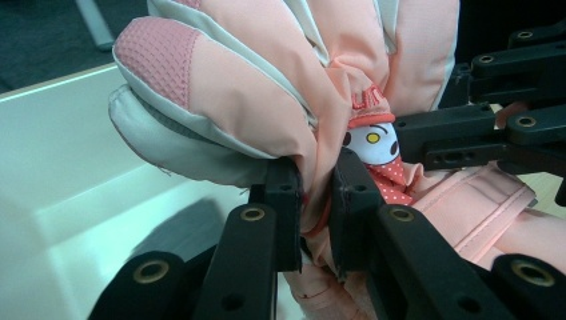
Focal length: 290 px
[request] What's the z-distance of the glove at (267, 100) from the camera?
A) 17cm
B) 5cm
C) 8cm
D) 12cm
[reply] C
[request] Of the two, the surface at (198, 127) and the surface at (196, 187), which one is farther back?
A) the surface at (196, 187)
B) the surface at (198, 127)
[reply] A
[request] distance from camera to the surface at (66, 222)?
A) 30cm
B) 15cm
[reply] A
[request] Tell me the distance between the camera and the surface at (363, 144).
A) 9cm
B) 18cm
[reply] A
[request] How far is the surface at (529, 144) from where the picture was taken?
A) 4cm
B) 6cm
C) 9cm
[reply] C
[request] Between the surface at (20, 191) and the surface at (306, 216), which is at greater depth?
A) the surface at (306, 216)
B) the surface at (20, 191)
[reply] B
